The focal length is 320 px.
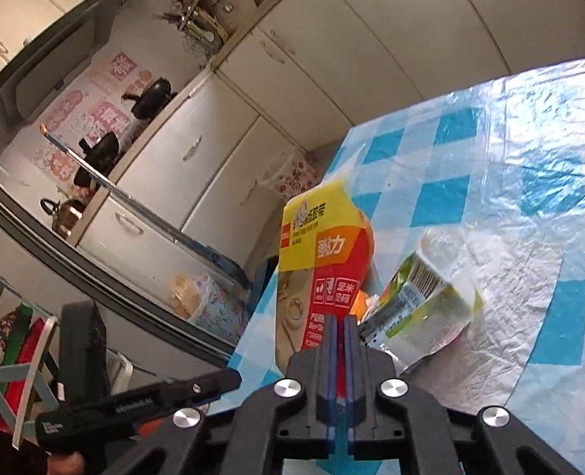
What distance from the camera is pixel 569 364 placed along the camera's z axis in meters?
0.12

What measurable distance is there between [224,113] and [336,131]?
0.53 meters

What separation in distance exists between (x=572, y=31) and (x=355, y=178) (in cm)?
89.9

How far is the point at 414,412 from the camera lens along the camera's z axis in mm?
65

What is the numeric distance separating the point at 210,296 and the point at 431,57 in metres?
1.12

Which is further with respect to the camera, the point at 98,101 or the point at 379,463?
the point at 98,101

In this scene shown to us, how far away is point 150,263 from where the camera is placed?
1.15 m

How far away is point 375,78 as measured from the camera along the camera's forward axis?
1.10m

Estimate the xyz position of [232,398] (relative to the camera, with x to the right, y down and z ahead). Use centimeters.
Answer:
(-7.2, 17.8, 32.4)

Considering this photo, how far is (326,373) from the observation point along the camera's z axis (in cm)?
8.8

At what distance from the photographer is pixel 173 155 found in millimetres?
1250

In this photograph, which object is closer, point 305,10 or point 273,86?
point 305,10

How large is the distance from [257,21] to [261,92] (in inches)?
15.04

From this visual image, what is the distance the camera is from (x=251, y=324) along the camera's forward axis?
0.38 meters

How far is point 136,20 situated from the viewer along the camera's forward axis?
1.59 metres

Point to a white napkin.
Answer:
(498,284)

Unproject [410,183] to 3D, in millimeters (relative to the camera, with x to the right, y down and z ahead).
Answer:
(123, -58, 320)
